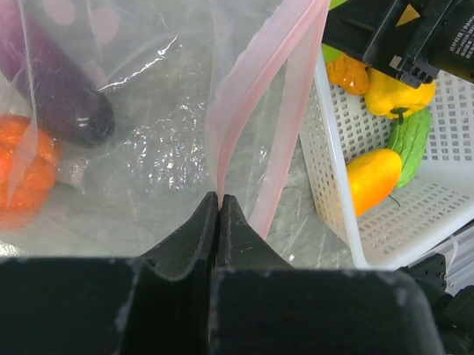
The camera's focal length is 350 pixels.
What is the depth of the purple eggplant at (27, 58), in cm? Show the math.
True size ≈ 5.3 cm
Opposite edges: (6, 78), (51, 38)
Size in pixels = sqrt((51 - 6)^2 + (78 - 38)^2) = 60 px
Distance = focal length * true size / size in pixels = 350 * 5.3 / 60 = 30.9 cm
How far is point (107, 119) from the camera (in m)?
0.319
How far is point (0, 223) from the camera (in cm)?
27.5
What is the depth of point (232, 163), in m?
0.384
